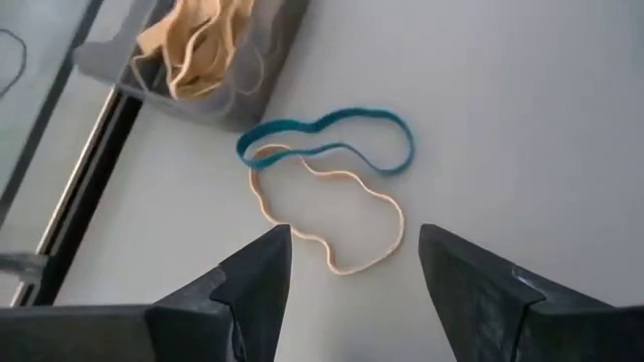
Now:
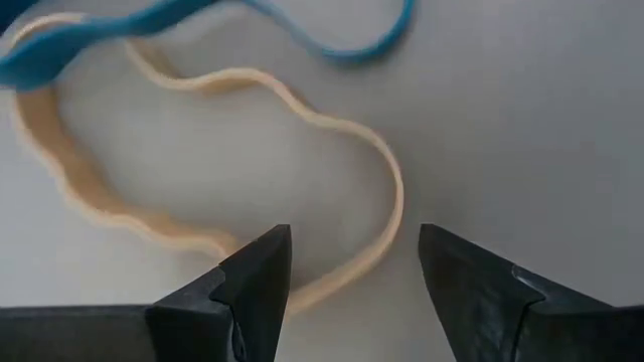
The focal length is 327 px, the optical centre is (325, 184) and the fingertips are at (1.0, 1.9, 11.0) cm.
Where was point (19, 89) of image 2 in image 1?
[252, 168]
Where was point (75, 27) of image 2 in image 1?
[287, 149]
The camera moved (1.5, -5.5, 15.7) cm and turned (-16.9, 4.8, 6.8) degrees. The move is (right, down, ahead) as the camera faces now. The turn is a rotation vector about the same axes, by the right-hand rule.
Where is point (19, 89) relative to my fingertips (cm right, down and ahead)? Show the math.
In image 1: (252, 168)
Lens distortion: small
Without the rotation = (252, 168) rotated by (16.9, -4.8, -6.8) degrees = (210, 77)
Shift in x = 210 − 19 = 191 px
Pixels from centre = 210 − 325 = -115 px
Depth = (focal length × move right − pixels from centre × move ahead) ÷ shift = (327 × 1.5 − (-115) × 15.7) ÷ 191 = (490.5 − (-1805.5)) ÷ 191 = 2296 ÷ 191 = 12.0 cm
Right of the camera ≈ -11.4 cm
Down from the camera ≈ -3.5 cm
Offset = (right, down, depth) − fingertips = (-11.4, -3.5, 12.0) − (1.0, 1.9, 11.0) = (-12.4, -5.4, 1.0) cm
Between the fingers? no
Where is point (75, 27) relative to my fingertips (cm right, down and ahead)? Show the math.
In image 1: (287, 149)
Lens distortion: small
Without the rotation = (287, 149) rotated by (16.9, -4.8, -6.8) degrees = (244, 51)
Shift in x = 244 − 75 = 169 px
Pixels from centre = 244 − 325 = -81 px
Depth = (focal length × move right − pixels from centre × move ahead) ÷ shift = (327 × 1.5 − (-81) × 15.7) ÷ 169 = (490.5 − (-1271.7)) ÷ 169 = 1762.2 ÷ 169 = 10.4 cm
Right of the camera = (x − centre x) × depth ÷ focal length = (75 − 325) × 10.4 ÷ 327 = -8.0 cm
Down from the camera = (y − centre y) × depth ÷ focal length = (27 − 184) × 10.4 ÷ 327 = -5.0 cm
Offset = (right, down, depth) − fingertips = (-8.0, -5.0, 10.4) − (1.0, 1.9, 11.0) = (-9.0, -6.9, -0.6) cm
Between the fingers? no
